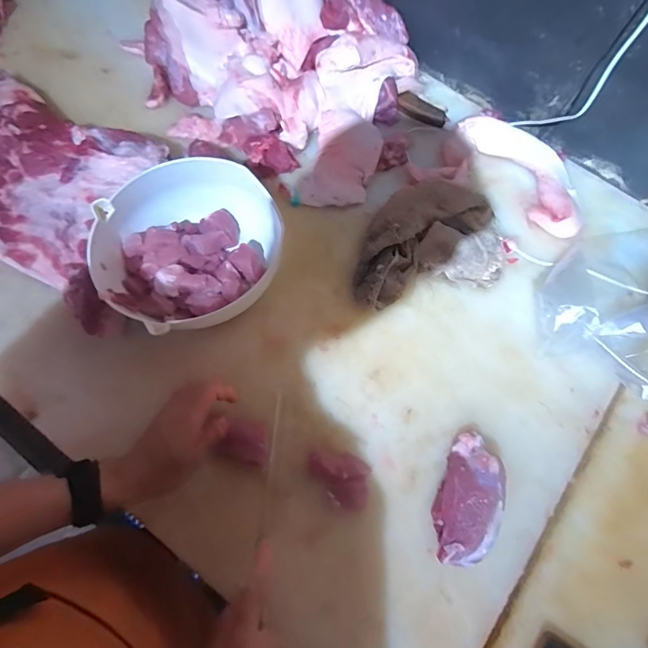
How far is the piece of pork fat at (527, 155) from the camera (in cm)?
62.5
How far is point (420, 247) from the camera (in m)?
0.529
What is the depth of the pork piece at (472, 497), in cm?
47.7
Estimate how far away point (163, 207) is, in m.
0.476
